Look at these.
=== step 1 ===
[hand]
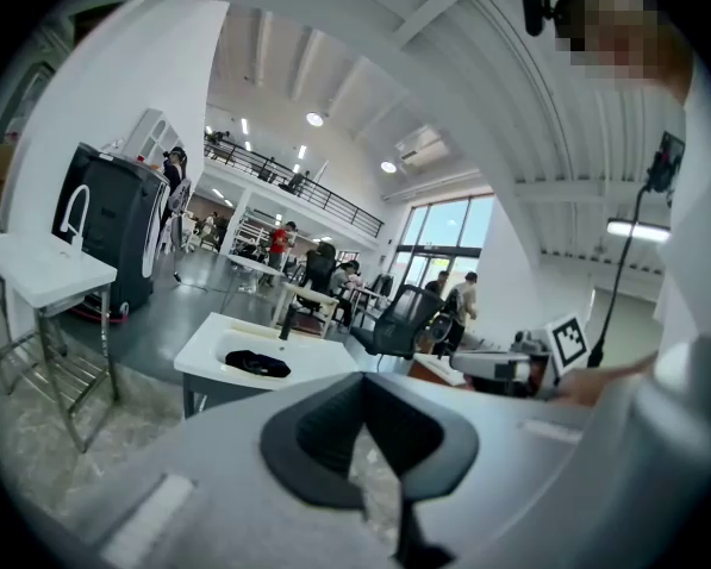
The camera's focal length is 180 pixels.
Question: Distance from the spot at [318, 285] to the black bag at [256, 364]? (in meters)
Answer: About 1.81m

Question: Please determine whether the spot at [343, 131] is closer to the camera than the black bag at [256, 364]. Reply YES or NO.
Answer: NO

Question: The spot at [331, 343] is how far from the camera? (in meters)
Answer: About 1.01m

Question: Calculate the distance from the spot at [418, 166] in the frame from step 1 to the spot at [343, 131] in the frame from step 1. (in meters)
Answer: About 2.91m

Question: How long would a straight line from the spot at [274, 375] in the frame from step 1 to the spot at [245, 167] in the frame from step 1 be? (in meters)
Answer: About 6.53m

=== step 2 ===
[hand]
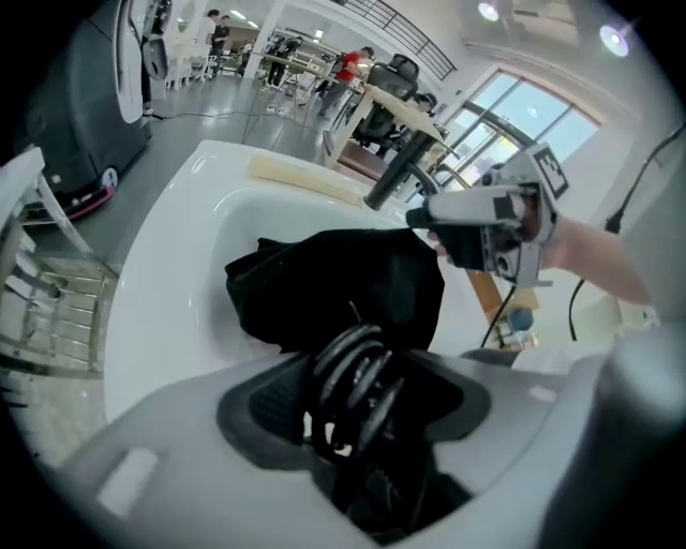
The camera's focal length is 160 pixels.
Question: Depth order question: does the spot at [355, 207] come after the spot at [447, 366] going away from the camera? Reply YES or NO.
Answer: YES

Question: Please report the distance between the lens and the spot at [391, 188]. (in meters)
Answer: About 0.31m

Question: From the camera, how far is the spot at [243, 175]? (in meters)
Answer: About 0.20m

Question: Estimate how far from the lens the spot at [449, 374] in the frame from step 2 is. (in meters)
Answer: About 0.07m

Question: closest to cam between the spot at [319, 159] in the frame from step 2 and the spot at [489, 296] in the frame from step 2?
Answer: The spot at [319, 159] in the frame from step 2

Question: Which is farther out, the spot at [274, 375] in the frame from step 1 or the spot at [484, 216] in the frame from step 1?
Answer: The spot at [484, 216] in the frame from step 1

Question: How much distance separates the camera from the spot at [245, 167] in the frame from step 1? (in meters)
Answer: About 4.57m

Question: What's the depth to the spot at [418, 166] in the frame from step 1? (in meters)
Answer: About 5.24m

